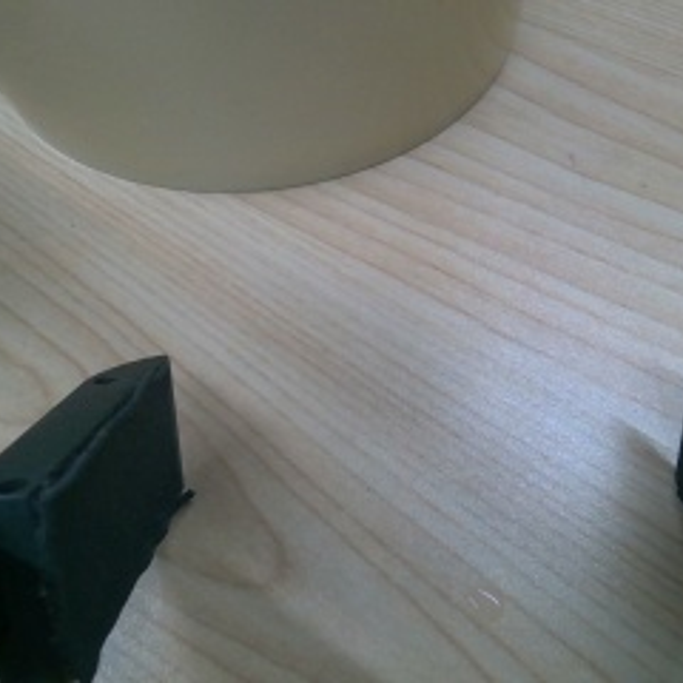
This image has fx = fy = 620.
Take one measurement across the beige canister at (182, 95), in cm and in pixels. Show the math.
Real size ≈ 10.1 cm
Endpoints: (7, 95), (479, 95)
Apparent size = 479 - 7 = 472 px
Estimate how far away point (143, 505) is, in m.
0.075
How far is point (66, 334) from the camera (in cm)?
11.5
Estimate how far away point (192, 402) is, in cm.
10.9
